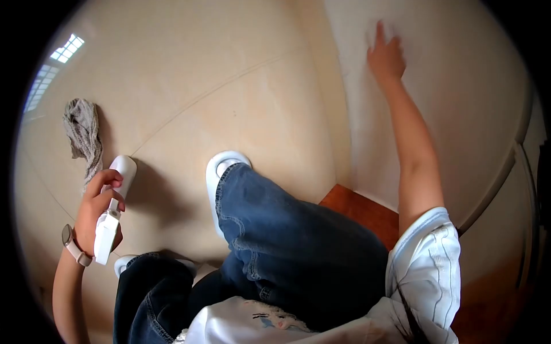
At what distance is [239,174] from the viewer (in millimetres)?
327

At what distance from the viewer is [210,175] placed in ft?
1.25

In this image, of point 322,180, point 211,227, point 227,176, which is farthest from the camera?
point 322,180

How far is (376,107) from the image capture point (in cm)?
44.5

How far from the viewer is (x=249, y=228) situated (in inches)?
11.56

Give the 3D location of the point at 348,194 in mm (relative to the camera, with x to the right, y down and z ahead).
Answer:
(313, 52, 810)

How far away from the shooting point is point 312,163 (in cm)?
66.0

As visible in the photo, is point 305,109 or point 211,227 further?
point 305,109

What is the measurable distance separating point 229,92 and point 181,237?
0.39 metres

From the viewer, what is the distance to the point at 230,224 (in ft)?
1.21

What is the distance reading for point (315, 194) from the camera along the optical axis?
78.4 centimetres

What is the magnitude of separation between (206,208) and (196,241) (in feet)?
0.36

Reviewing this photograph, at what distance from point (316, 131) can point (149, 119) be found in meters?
0.51

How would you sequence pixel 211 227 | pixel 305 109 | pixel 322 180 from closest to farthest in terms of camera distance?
pixel 211 227, pixel 305 109, pixel 322 180

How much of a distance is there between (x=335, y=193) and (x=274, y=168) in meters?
0.41

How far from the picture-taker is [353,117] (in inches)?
20.31

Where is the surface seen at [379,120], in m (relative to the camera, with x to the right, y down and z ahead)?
(0.302, -0.199, 0.472)

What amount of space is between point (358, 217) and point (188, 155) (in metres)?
0.69

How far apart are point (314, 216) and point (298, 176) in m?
0.45

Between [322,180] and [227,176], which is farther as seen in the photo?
[322,180]

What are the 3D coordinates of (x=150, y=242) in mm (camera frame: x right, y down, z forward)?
(-344, 151, 336)

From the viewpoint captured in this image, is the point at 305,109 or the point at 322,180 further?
the point at 322,180

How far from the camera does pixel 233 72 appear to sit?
0.32 metres
